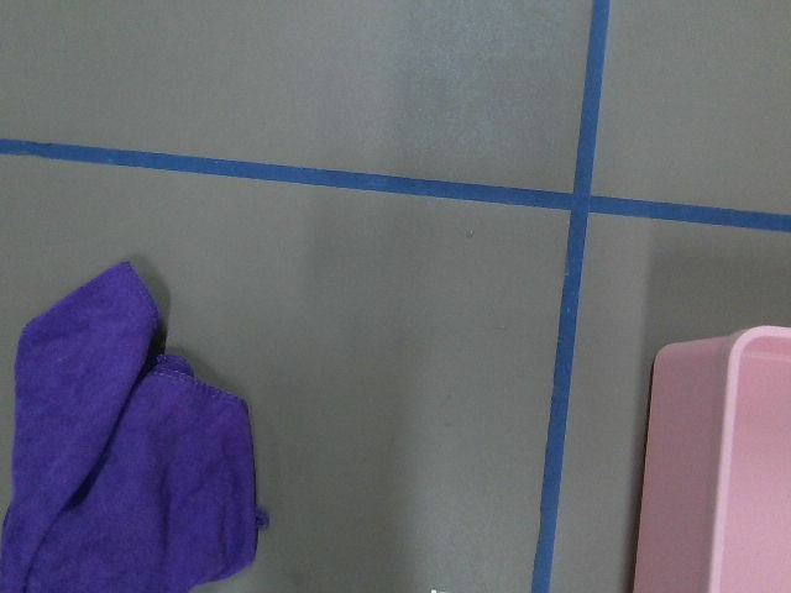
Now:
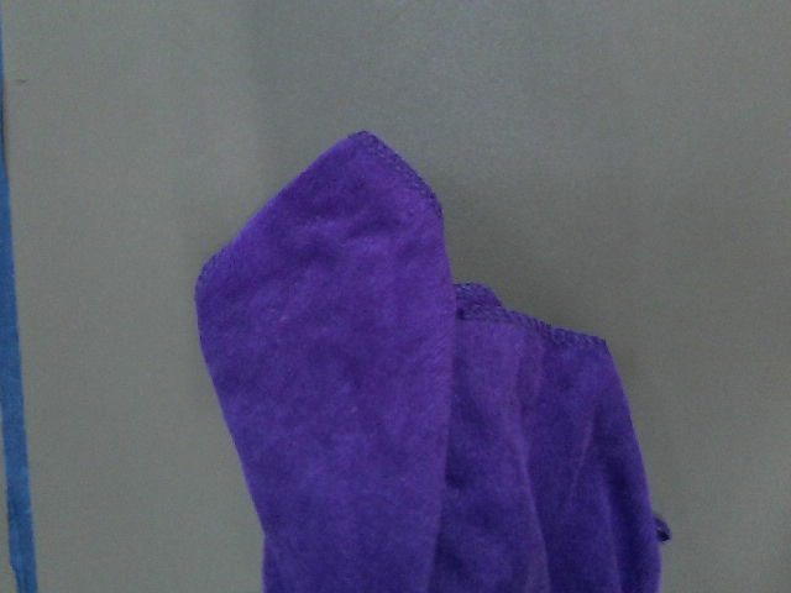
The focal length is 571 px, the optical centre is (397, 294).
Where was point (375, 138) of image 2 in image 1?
[130, 268]
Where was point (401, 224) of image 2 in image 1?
[127, 317]
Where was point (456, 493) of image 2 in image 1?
[108, 464]
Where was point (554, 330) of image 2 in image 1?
[213, 389]
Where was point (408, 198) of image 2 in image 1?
[136, 303]
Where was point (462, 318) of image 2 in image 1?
[152, 373]
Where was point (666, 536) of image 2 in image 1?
[262, 521]
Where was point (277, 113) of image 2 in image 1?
[91, 241]
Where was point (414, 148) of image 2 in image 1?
[163, 274]
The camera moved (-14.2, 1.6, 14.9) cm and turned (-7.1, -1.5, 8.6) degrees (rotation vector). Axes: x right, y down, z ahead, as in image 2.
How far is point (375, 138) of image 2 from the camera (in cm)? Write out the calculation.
In image 1: (130, 268)
Lens distortion: small
With the camera's turn undone = (130, 268) rotated by (7.1, 1.5, -8.6) degrees = (139, 237)
Disparity in x = 139 − 375 = -236 px
Pixels from centre = 139 − 397 = -258 px
Depth = (focal length × move right − pixels from centre × move ahead) / disparity = (571 × (-14.2) − (-258) × 14.9) / (-236) = (-8108.2 − (-3844.2)) / (-236) = -4264 / (-236) = 18.1 cm
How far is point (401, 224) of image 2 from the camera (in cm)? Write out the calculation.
In image 1: (127, 317)
Lens distortion: small
With the camera's turn undone = (127, 317) rotated by (7.1, 1.5, -8.6) degrees = (147, 285)
Disparity in x = 147 − 401 = -254 px
Pixels from centre = 147 − 397 = -250 px
Depth = (focal length × move right − pixels from centre × move ahead) / disparity = (571 × (-14.2) − (-250) × 14.9) / (-254) = (-8108.2 − (-3725)) / (-254) = -4383.2 / (-254) = 17.3 cm
